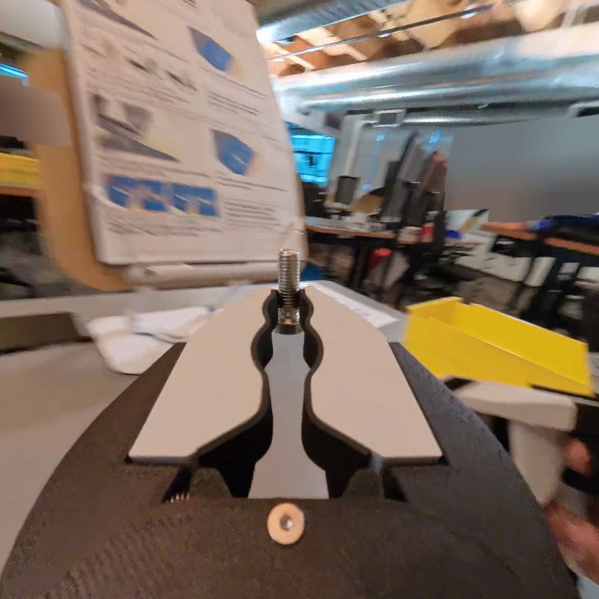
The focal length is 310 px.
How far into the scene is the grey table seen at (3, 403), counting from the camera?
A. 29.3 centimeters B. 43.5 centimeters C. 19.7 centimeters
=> A
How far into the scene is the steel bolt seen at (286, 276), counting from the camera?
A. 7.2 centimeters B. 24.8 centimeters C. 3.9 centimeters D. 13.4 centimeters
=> D
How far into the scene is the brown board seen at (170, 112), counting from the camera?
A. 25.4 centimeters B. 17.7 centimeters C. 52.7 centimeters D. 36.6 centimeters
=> D
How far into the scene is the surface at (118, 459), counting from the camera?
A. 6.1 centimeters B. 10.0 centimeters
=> A
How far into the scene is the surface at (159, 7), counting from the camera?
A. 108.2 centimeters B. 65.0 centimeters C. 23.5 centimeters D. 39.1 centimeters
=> D
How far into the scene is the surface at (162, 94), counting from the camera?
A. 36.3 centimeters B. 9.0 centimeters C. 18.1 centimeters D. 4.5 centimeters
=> A
